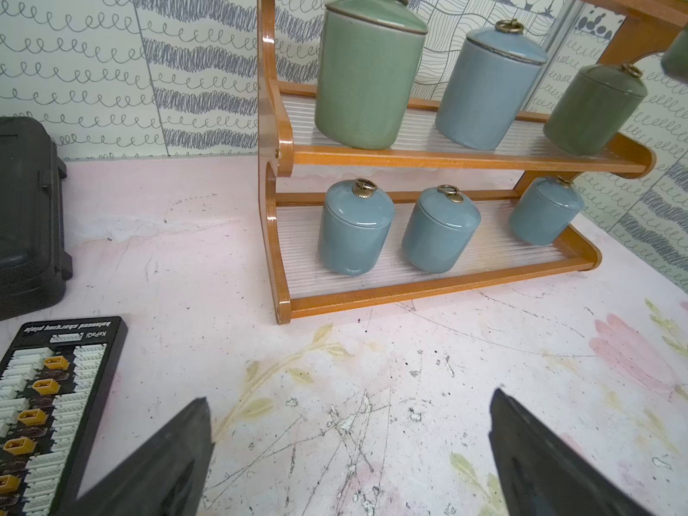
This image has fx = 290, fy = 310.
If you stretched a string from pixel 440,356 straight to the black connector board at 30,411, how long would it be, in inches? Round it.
13 inches.

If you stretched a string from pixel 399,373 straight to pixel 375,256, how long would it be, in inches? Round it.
5 inches.

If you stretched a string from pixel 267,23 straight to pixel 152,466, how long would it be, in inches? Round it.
11 inches.

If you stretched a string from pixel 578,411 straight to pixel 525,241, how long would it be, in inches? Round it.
10 inches.

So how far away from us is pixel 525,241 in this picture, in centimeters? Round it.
47 centimeters.

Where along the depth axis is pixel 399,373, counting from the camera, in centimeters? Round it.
29 centimeters.

